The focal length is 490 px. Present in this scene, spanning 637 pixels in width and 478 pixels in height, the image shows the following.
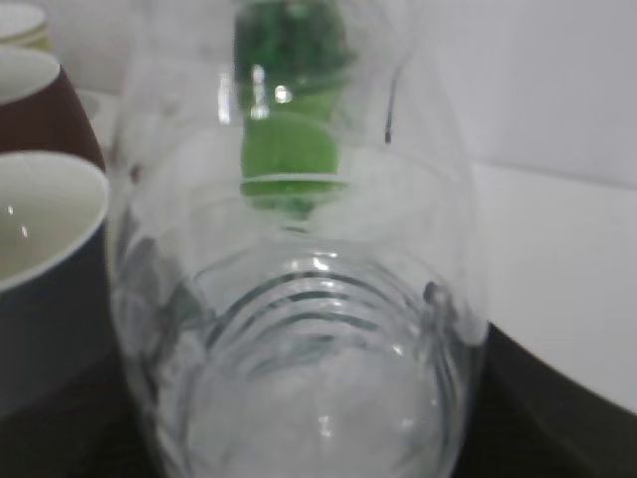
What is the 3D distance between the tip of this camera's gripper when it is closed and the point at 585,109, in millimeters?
260

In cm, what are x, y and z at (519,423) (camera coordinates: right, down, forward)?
(2.8, 2.9, 7.0)

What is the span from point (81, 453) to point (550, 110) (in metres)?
0.319

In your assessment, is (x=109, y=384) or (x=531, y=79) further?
(x=531, y=79)

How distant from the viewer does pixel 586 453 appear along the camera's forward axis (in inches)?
2.28

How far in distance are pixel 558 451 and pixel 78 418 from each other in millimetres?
63

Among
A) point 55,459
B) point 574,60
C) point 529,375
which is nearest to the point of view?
point 55,459

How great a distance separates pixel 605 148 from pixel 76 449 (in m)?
0.322

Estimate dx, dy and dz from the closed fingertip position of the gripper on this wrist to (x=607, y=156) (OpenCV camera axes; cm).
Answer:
(17.5, -6.4, 17.8)

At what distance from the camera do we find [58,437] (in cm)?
6.3

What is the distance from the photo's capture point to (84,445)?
0.201ft

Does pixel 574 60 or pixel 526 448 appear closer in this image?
pixel 526 448

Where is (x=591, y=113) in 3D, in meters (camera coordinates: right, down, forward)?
(0.165, -0.066, 0.300)

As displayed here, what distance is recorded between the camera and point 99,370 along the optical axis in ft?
0.267

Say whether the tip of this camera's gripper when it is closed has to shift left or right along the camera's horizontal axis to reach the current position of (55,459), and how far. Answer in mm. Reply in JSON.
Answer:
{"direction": "left", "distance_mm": 30}

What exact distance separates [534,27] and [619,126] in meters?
0.079

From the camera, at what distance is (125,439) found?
0.238 ft

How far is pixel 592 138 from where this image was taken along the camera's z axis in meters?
0.302

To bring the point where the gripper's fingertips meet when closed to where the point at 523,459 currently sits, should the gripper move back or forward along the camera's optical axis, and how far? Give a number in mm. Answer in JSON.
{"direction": "back", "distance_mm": 52}

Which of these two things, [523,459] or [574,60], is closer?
[523,459]

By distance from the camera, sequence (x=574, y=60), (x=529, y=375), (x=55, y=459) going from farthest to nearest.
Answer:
1. (x=574, y=60)
2. (x=529, y=375)
3. (x=55, y=459)

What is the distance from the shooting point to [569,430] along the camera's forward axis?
0.064m

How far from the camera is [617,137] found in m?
0.297

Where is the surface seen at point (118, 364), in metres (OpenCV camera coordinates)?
(-0.034, 0.025, 0.084)

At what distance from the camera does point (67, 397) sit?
0.242ft
